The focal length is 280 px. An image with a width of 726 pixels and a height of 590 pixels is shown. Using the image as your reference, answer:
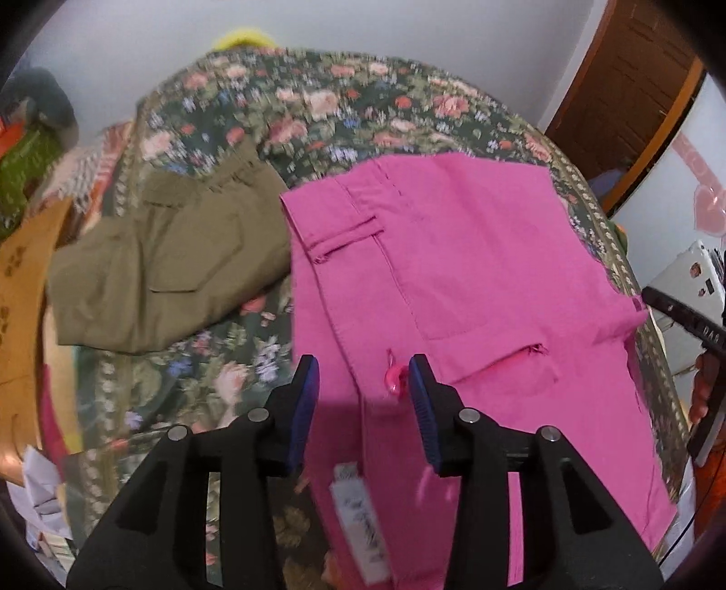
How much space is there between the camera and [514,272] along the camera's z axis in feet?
0.661

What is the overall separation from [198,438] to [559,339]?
0.718 ft

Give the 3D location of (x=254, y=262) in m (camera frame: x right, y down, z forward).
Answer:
(-0.087, -0.024, 0.209)

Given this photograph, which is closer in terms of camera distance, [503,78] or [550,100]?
[503,78]

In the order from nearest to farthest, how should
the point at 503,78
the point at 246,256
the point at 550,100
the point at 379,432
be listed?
1. the point at 379,432
2. the point at 246,256
3. the point at 503,78
4. the point at 550,100

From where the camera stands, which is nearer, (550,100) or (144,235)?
(144,235)

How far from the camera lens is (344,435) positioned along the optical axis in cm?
12.0

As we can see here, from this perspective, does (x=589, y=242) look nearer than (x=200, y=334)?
No

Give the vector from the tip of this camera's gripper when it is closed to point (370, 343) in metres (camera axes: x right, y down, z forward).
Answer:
(0.003, -0.010, 0.004)

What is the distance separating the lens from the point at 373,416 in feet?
0.395

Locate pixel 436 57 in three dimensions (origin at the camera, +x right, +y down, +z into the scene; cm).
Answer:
(37.9, -124.0, 104.8)

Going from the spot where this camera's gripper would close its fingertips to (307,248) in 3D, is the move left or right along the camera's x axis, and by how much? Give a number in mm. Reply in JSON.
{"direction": "left", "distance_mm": 34}

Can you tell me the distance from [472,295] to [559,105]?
233.6 cm

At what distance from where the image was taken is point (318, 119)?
339mm

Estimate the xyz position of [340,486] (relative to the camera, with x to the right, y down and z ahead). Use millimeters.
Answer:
(-11, 91, 108)

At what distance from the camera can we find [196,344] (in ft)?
0.691

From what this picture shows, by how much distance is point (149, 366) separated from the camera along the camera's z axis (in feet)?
0.630

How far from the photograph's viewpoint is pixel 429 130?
328 mm

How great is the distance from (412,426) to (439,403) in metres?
0.044

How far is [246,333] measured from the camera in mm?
207

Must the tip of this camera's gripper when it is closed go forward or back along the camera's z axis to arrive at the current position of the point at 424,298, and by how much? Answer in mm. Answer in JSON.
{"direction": "forward", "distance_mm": 26}

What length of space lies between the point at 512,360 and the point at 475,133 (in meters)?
0.325

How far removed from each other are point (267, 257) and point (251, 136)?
232 mm

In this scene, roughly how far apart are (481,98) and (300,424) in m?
0.526

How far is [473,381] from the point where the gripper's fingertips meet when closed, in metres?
0.066

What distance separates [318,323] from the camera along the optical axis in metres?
0.144

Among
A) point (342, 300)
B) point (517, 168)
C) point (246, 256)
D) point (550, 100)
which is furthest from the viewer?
point (550, 100)
